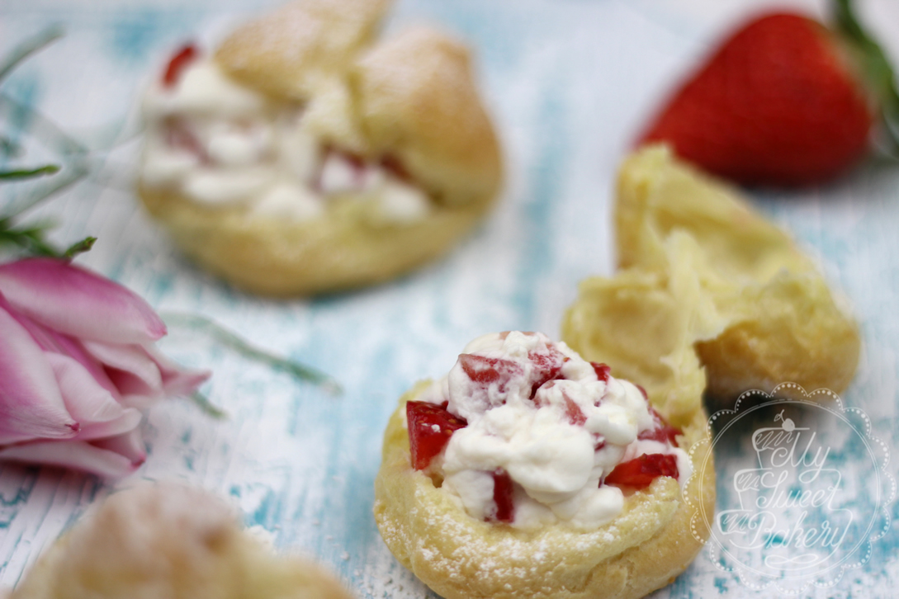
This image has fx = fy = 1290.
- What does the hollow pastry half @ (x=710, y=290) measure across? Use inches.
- ~1.9 inches
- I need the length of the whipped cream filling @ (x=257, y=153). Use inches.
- ~2.3 inches
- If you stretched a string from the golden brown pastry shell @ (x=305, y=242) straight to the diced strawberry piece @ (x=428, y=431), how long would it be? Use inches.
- ~2.8 inches
